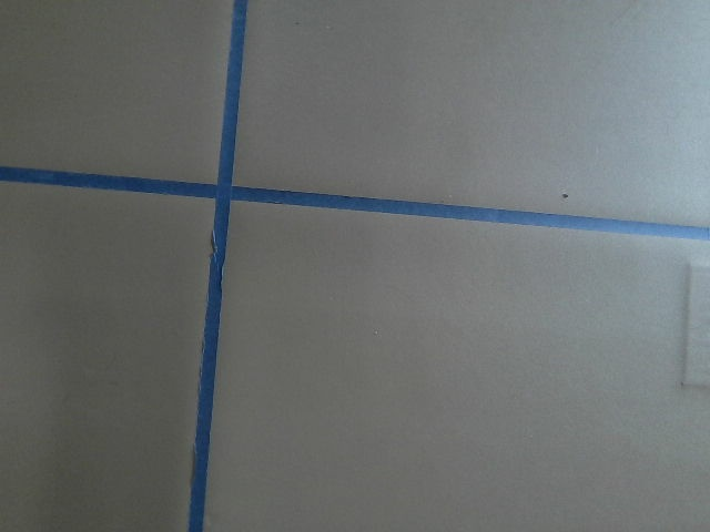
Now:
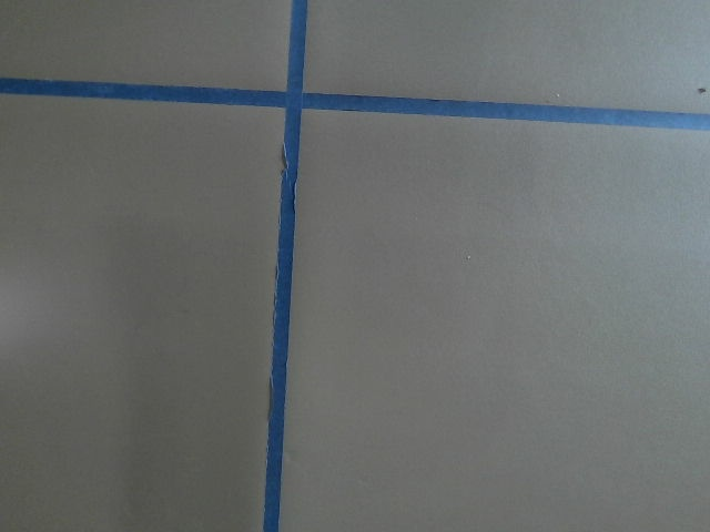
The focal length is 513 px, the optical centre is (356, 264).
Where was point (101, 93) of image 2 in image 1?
[42, 180]
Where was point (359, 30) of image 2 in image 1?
[284, 135]
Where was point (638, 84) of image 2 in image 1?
[515, 189]
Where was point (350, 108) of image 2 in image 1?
[273, 201]
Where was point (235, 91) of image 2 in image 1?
[170, 182]
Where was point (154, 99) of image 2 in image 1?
[93, 186]
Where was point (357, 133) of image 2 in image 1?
[280, 223]
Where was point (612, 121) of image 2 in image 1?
[495, 219]
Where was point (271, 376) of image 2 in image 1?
[194, 443]
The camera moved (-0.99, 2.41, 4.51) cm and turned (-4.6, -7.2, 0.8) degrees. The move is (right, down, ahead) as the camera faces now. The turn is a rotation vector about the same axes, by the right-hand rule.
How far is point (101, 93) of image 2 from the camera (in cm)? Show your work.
In image 1: (42, 180)
Lens distortion: small
Corrected for the turn = (42, 180) rotated by (4.6, 7.2, -0.8) degrees = (119, 148)
Shift in y = 148 − 93 = 55 px
Pixels from centre = 148 − 264 = -116 px
Depth = (focal length × move down − pixels from centre × move ahead) ÷ shift = (513 × 2.41 − (-116) × 4.51) ÷ 55 = (1236.33 − (-523.16)) ÷ 55 = 1759.49 ÷ 55 = 32.0 cm
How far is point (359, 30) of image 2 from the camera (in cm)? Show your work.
In image 1: (284, 135)
Lens distortion: small
Corrected for the turn = (284, 135) rotated by (4.6, 7.2, -0.8) degrees = (346, 92)
Shift in y = 92 − 30 = 62 px
Pixels from centre = 92 − 264 = -172 px
Depth = (focal length × move down − pixels from centre × move ahead) ÷ shift = (513 × 2.41 − (-172) × 4.51) ÷ 62 = (1236.33 − (-775.72)) ÷ 62 = 2012.05 ÷ 62 = 32.5 cm
